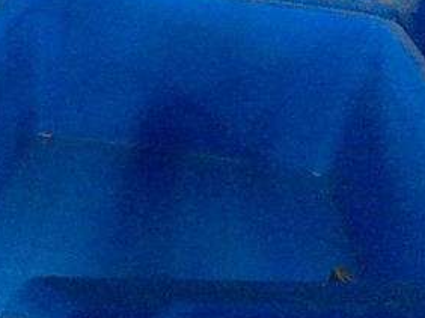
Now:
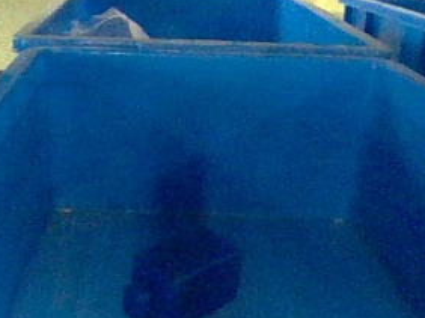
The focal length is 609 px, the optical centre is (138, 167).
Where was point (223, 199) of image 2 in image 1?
[204, 142]
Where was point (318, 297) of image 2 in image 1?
[275, 258]
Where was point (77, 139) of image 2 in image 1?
[61, 68]
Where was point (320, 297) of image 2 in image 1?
[276, 258]
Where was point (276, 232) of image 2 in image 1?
[250, 182]
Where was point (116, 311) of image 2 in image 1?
[76, 252]
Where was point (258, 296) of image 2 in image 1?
[217, 250]
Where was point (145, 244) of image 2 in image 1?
[118, 182]
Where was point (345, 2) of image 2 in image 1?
out of view
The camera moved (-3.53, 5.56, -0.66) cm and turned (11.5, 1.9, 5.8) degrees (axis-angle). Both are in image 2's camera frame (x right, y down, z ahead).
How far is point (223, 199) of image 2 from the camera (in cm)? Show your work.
Match in image 1: (204, 142)
Lens distortion: small
Corrected for the turn = (204, 142) rotated by (-11.5, -1.9, -5.8) degrees = (188, 259)
Parallax in y = 259 - 199 = 60 px
Pixels from centre = 259 - 167 = 92 px
Depth = (focal length * move down - pixels from centre * move ahead) / parallax = (609 * 5.56 - 92 * (-0.66)) / 60 = (3386.04 - (-60.72)) / 60 = 3446.76 / 60 = 57.4 cm
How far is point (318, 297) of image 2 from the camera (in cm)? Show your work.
Match in image 1: (275, 258)
Lens distortion: small
Corrected for the turn = (275, 258) rotated by (-11.5, -1.9, -5.8) degrees = (275, 373)
Parallax in y = 373 - 297 = 76 px
Pixels from centre = 373 - 167 = 206 px
Depth = (focal length * move down - pixels from centre * move ahead) / parallax = (609 * 5.56 - 206 * (-0.66)) / 76 = (3386.04 - (-135.96)) / 76 = 3522 / 76 = 46.3 cm
